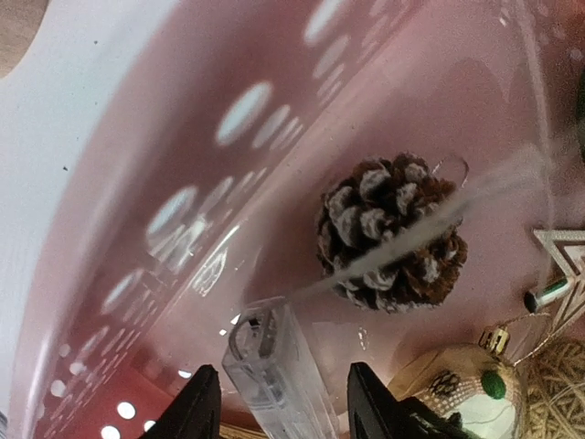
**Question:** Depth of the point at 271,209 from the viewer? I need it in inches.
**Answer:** About 4.2 inches

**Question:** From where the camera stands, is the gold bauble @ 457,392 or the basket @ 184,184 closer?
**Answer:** The gold bauble

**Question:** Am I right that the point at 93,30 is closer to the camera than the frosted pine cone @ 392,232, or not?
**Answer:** No

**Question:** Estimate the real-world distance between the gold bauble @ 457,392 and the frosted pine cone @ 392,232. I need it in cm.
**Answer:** About 5.8 centimetres

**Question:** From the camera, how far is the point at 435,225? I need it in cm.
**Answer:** About 6.8 centimetres

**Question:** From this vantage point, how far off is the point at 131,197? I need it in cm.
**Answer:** About 11.3 centimetres

